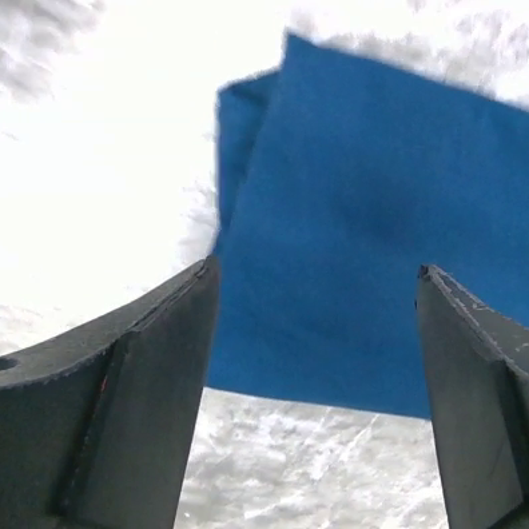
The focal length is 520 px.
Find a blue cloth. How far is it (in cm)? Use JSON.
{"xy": [368, 171], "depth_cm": 29.6}
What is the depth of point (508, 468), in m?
0.070
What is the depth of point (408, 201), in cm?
30.0
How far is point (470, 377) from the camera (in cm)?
9.1
